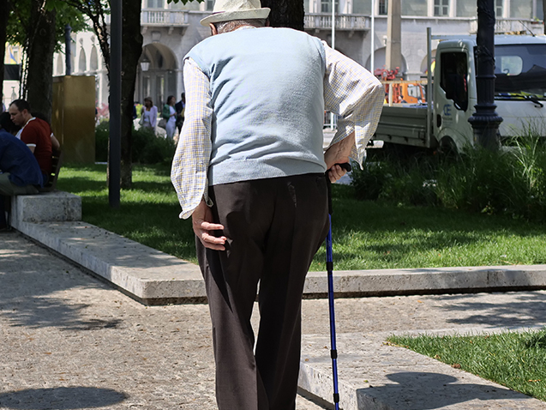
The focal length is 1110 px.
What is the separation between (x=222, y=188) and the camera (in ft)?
14.4

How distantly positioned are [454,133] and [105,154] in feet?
41.1

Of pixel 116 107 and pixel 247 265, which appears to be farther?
pixel 116 107

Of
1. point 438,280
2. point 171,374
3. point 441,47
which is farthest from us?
point 441,47

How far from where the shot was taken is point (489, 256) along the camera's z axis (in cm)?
985

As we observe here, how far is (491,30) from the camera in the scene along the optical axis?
1520 cm

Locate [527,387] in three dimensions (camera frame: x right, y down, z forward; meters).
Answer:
(1.17, 0.84, 5.23)

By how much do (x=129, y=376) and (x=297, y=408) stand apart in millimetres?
1031

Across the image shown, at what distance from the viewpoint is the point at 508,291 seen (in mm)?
8987

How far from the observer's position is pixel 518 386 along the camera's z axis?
5244mm

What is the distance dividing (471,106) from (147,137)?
456 inches

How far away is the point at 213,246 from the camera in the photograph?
173 inches

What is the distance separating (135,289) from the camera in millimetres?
8365

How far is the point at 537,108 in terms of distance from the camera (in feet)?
56.2

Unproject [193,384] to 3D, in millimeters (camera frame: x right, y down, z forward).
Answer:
(-419, 945, 5841)

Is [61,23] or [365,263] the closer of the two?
[365,263]

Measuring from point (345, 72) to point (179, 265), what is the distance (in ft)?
15.3

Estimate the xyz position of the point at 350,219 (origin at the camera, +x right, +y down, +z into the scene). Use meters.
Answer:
(0.88, 0.16, 12.77)

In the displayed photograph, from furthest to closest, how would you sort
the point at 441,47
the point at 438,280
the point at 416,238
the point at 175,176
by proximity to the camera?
the point at 441,47 > the point at 416,238 > the point at 438,280 > the point at 175,176

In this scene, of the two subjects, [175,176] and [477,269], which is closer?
[175,176]

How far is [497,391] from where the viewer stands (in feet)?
16.5

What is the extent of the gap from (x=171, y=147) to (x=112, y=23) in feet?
38.2

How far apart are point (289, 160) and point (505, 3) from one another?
224ft
